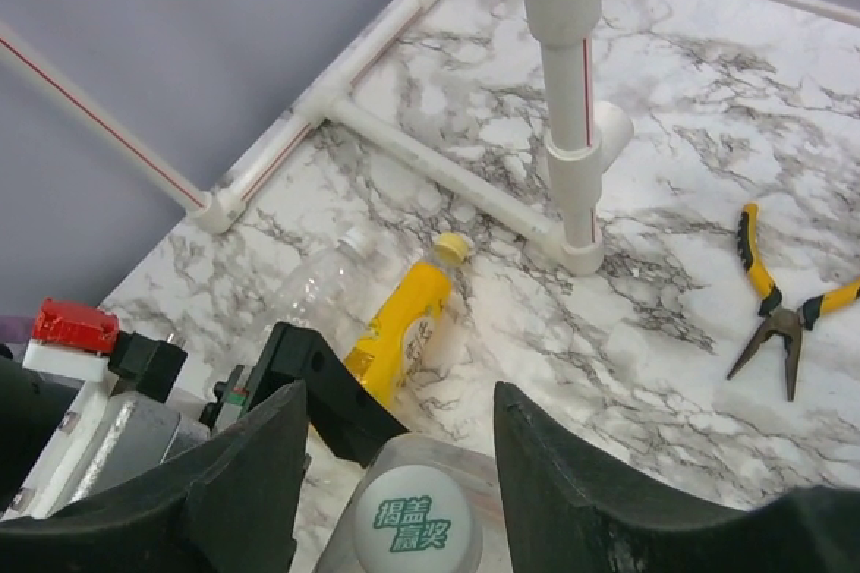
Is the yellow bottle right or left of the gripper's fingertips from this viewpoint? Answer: left
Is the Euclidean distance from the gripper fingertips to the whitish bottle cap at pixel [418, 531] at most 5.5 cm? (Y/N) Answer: Y
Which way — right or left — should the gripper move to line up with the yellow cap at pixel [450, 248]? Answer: right
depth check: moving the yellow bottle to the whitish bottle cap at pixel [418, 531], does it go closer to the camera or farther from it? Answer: closer
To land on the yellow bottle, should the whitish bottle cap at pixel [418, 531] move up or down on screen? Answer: up
